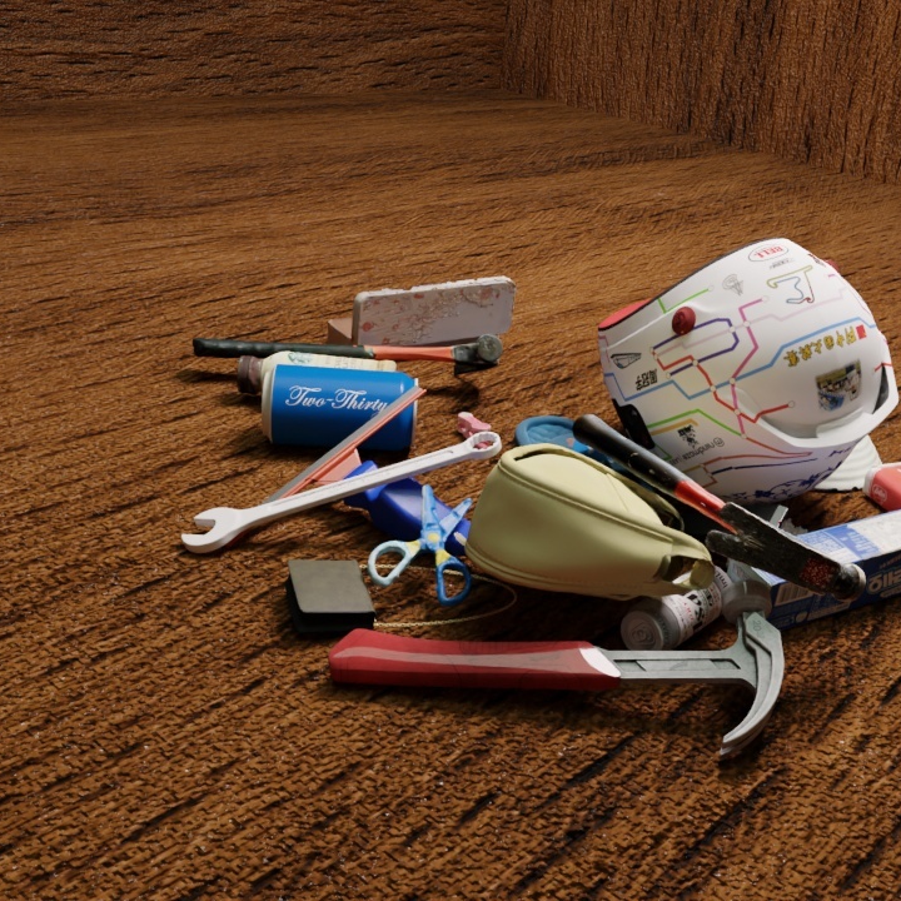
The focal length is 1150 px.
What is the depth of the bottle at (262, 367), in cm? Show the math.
Opposite edges: (237, 383), (394, 361)
Actual span across the line of sight ≈ 16.8 cm
Apparent span = √((394 − 237)² + (383 − 361)²) = 159 px
Depth = focal length × actual span ÷ apparent span = 1150 × 16.8 ÷ 159 = 121.5 cm
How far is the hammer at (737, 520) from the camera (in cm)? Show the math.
Opposite edges: (573, 434), (856, 596)
Actual span across the line of sight ≈ 26.9 cm
Apparent span = √((856 − 573)² + (596 − 434)²) = 326 px
Depth = focal length × actual span ÷ apparent span = 1150 × 26.9 ÷ 326 = 94.9 cm
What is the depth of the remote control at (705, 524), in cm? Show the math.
Opposite edges: (681, 521), (784, 521)
Actual span across the line of sight ≈ 9.1 cm
Apparent span = 784 − 681 = 103 px
Depth = focal length × actual span ÷ apparent span = 1150 × 9.1 ÷ 103 = 101.6 cm
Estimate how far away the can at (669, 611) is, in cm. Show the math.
Opposite edges: (619, 629), (731, 583)
Actual span across the line of sight ≈ 9.5 cm
Apparent span = √((731 − 619)² + (629 − 583)²) = 121 px
Depth = focal length × actual span ÷ apparent span = 1150 × 9.5 ÷ 121 = 90.3 cm
